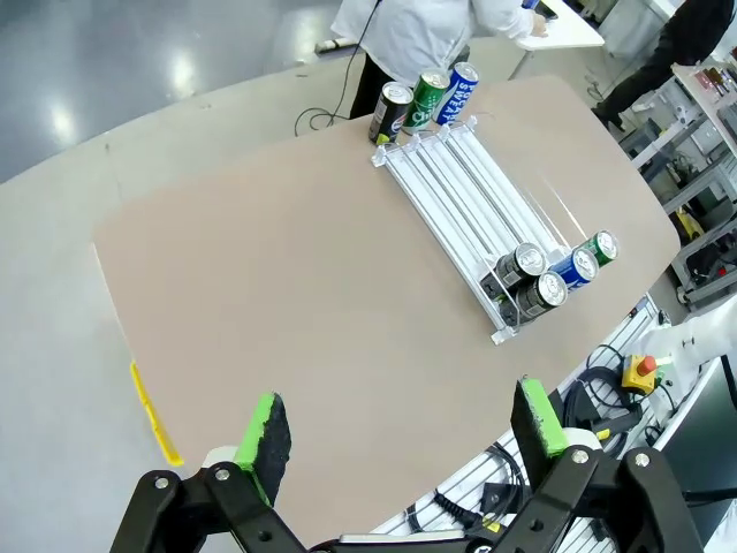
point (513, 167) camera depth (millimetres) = 791
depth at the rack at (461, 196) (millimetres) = 721
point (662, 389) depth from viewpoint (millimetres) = 834
